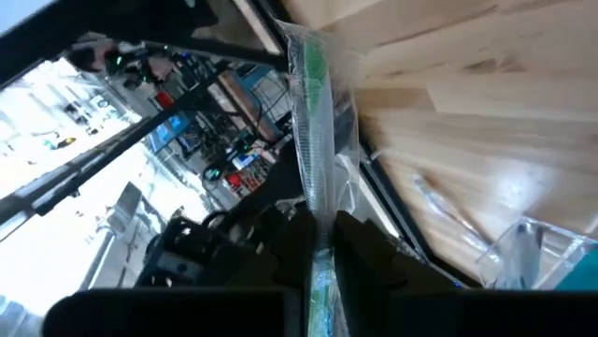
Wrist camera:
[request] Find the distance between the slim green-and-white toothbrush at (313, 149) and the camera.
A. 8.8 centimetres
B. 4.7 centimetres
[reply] A
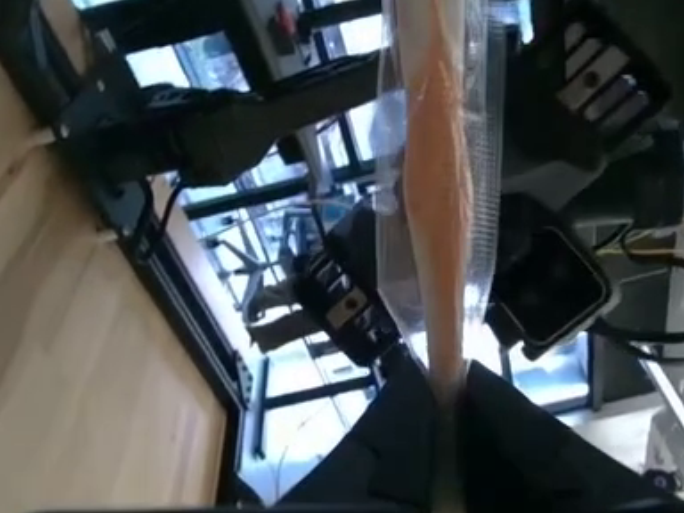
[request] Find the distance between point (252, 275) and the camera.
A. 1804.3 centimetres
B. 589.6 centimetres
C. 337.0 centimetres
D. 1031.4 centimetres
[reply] C
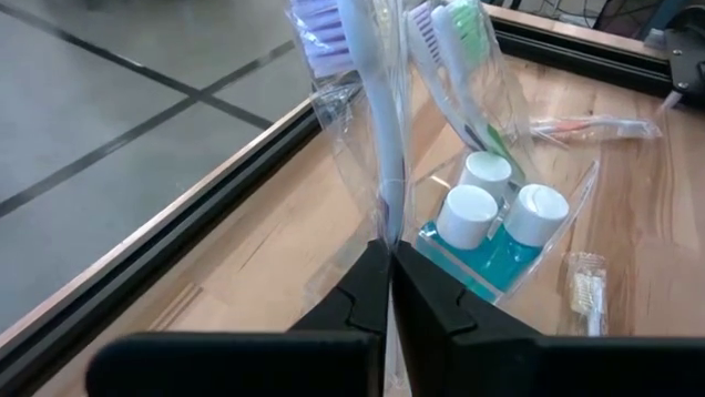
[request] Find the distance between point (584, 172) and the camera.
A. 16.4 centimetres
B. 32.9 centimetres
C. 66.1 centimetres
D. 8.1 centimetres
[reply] B
